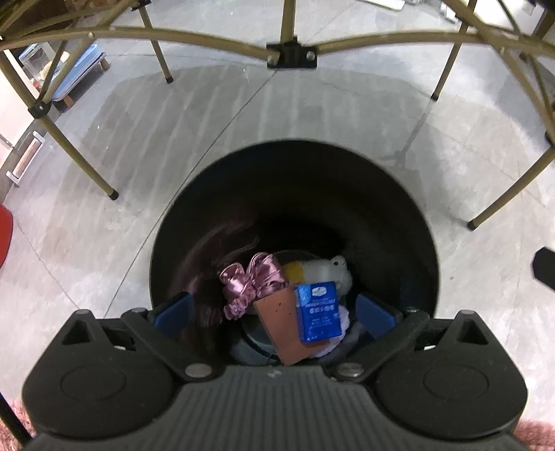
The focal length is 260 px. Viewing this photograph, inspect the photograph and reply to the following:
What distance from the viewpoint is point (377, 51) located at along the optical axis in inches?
28.01

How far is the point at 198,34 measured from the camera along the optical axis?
184 mm

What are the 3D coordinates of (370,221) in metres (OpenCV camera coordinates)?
(0.099, -0.011, 0.259)

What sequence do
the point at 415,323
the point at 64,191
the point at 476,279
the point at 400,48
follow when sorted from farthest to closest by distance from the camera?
the point at 400,48, the point at 64,191, the point at 476,279, the point at 415,323

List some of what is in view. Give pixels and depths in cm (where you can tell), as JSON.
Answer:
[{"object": "black bin", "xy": [399, 215], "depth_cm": 21.1}, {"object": "blue packet", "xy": [318, 312]}]

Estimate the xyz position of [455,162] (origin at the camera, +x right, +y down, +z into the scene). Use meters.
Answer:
(0.455, -0.175, 0.528)

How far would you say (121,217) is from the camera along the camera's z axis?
20.10 inches

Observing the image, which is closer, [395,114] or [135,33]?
[135,33]

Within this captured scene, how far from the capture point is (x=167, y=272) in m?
0.197

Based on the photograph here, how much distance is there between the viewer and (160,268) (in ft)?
0.614

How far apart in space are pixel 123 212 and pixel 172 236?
41.1cm

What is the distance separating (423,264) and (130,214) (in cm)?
55.5

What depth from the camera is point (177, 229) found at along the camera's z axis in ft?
0.680

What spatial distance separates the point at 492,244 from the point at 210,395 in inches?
25.74

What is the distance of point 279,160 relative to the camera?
9.23 inches

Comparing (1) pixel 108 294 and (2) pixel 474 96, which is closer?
(1) pixel 108 294

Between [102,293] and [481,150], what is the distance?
1.028 metres

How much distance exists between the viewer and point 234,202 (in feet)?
0.859
